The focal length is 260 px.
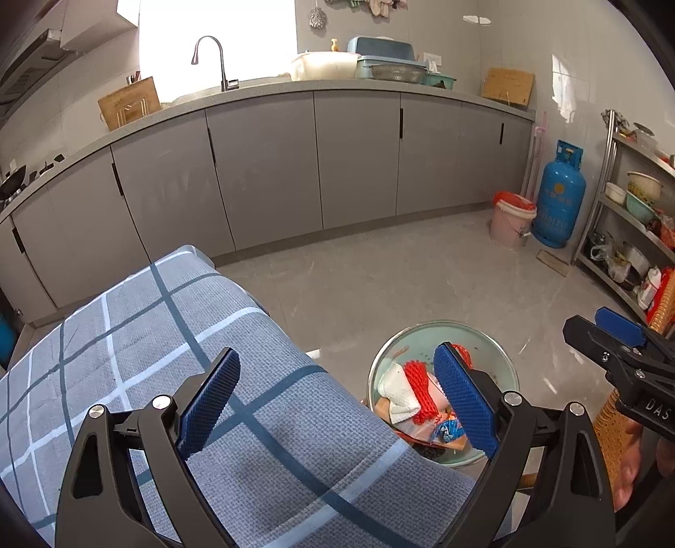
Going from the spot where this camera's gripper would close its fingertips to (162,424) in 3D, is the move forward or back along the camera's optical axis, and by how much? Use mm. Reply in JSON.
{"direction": "back", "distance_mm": 76}

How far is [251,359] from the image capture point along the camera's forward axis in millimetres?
229

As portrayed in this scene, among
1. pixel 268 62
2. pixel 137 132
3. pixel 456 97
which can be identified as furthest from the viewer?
pixel 268 62

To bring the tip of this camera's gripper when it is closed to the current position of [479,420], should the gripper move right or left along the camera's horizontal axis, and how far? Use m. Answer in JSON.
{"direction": "right", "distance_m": 0.047}

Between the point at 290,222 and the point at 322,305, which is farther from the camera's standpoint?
the point at 290,222

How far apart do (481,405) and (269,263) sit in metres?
1.174

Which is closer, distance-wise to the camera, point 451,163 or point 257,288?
point 257,288

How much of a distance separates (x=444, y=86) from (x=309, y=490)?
168.4cm

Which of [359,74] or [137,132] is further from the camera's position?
[359,74]

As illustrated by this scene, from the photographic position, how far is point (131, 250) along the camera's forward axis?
0.920 m

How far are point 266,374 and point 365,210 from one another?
45.03 inches

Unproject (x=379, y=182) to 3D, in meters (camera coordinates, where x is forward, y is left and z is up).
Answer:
(1.188, -0.219, 0.452)

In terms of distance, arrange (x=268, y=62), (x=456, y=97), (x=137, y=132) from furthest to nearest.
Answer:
(x=268, y=62) > (x=456, y=97) > (x=137, y=132)

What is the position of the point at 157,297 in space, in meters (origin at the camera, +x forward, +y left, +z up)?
(0.298, 0.242, -0.029)

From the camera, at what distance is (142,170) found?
0.758 m

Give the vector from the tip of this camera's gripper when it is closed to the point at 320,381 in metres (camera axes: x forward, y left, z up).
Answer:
(0.082, 0.012, -0.056)

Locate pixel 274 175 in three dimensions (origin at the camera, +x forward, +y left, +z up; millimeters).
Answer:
(1000, 247, 414)

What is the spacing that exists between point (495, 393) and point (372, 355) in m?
0.758

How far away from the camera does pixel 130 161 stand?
2.339ft

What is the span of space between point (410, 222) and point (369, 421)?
1379 millimetres

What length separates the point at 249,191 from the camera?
1002 millimetres

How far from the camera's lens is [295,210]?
1130mm

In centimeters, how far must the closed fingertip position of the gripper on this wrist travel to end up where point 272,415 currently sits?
10.7

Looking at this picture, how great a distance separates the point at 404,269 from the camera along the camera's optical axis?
1.118 meters

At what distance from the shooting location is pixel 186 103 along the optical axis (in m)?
0.680

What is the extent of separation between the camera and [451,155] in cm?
121.5

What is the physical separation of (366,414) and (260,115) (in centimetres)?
101.4
